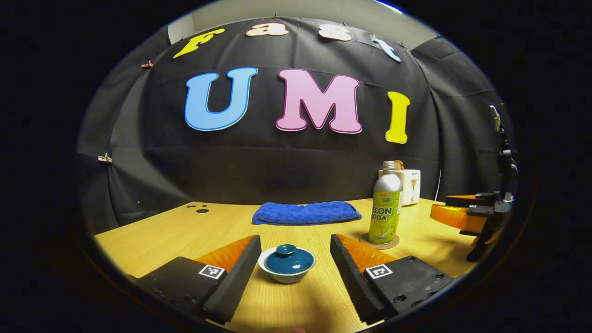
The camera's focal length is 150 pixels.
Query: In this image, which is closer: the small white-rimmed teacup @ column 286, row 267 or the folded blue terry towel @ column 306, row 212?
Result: the small white-rimmed teacup
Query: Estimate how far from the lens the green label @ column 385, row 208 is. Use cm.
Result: approximately 21.4 cm
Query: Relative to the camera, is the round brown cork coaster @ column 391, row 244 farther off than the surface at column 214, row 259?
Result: yes
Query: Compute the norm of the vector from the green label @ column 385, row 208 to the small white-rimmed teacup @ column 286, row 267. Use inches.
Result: approximately 7.5 in
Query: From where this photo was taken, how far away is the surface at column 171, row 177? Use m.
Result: approximately 0.513 m
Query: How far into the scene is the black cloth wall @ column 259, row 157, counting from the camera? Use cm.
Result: approximately 53.6 cm
